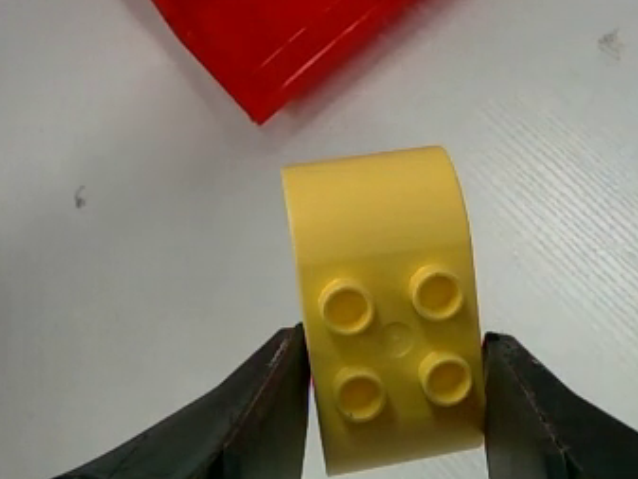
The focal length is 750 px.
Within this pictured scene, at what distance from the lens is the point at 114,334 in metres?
0.465

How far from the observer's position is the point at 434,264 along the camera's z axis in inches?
5.16

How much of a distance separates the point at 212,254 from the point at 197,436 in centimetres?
36.6

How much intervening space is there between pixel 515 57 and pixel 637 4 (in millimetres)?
72

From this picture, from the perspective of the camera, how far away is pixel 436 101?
1.414 feet

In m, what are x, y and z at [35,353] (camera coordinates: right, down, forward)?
(-0.177, 0.071, 0.487)

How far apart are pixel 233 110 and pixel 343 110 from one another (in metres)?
0.081

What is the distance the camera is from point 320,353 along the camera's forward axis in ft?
0.432

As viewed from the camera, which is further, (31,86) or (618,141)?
(31,86)

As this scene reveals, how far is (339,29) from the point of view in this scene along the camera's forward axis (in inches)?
17.25

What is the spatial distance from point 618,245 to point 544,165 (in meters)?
0.060

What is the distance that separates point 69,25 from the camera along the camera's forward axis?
24.10 inches

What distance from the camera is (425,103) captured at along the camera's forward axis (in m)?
0.434

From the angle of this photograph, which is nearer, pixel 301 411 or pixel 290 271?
pixel 301 411

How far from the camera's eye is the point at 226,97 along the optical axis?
0.505m

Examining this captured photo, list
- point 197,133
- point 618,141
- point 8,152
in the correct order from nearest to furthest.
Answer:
point 618,141 → point 197,133 → point 8,152

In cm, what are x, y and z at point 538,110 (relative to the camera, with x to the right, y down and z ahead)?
(12.0, -7.1, 39.9)
